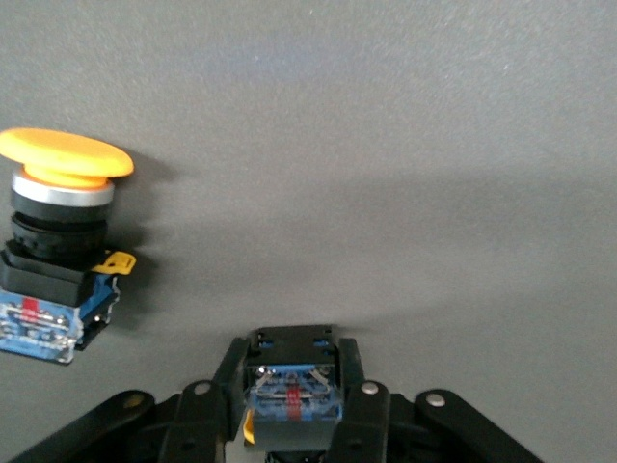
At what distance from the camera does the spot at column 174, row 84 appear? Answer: About 14.0 cm
